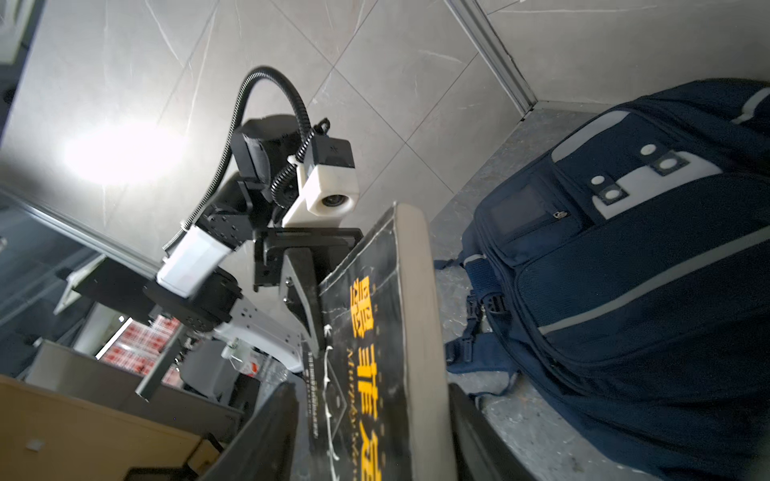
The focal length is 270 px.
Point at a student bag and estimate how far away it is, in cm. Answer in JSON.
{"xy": [625, 271], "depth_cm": 28.4}
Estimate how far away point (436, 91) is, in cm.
69.7
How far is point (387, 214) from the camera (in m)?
0.103
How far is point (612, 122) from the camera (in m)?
0.413
